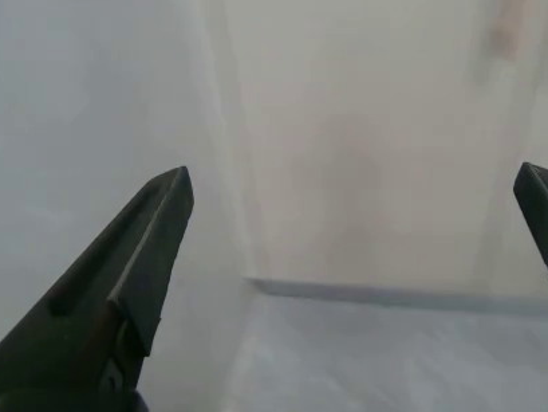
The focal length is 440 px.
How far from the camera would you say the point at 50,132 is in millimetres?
389

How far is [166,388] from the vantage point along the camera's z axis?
0.584 meters

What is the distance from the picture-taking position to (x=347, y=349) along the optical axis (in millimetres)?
841

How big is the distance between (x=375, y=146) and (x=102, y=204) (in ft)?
1.224

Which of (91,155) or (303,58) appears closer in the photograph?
(91,155)

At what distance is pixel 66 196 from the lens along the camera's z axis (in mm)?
411

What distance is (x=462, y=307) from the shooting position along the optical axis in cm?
86.9

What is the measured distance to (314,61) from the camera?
1.886ft

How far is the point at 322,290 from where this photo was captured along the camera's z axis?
920mm

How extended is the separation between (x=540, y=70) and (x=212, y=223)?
1.639ft

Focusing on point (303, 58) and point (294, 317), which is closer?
point (303, 58)

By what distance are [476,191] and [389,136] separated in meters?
0.164

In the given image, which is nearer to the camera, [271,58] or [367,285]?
[271,58]

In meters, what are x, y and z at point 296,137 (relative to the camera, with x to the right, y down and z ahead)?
(0.034, -0.101, 0.650)

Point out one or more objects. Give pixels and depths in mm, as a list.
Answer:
- grey floor (433, 369): 786 mm

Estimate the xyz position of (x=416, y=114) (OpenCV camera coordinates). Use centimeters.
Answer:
(19.5, -12.6, 58.8)

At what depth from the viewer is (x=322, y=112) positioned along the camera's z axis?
61.7cm

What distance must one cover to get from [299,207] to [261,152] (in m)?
0.116
